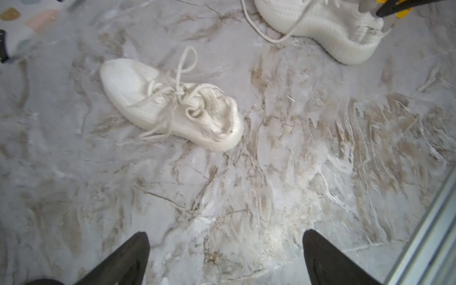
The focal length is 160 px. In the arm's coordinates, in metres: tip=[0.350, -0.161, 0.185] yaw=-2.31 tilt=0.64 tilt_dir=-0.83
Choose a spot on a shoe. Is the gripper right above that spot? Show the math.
Shoe: pixel (170, 107)
Where the gripper would land: (218, 199)
Gap right in the image ≈ -0.070 m
Gap up in the image ≈ 0.126 m
Image right, in the arm's axes = (cos(yaw), sin(yaw)) = (cos(-2.31), sin(-2.31)) = (-0.674, -0.739)
Image up, in the arm's axes = (-sin(yaw), cos(yaw)) = (0.739, -0.674)
Move = gap right × image right + gap up × image up = -0.070 × (-0.674, -0.739) + 0.126 × (0.739, -0.674) = (0.140, -0.033) m
Goal = tip + move = (0.350, -0.161) + (0.140, -0.033) = (0.490, -0.194) m
Length of the move = √(0.140² + (-0.033)²) = 0.144 m
Lined up (within 0.02 m)? 0.144 ≥ 0.02, so no
